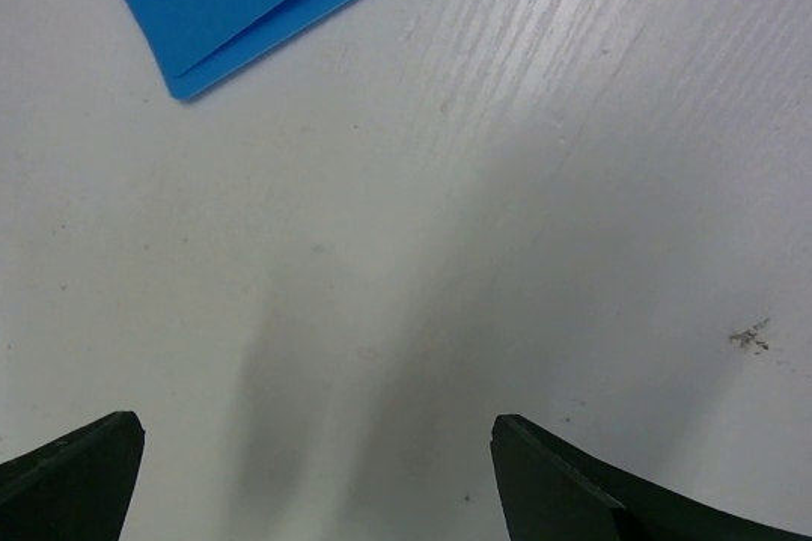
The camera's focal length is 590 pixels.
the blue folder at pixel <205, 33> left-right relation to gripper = left
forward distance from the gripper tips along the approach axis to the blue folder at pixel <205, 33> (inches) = 4.0
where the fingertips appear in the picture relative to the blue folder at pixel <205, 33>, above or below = below
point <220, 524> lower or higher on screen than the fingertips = lower
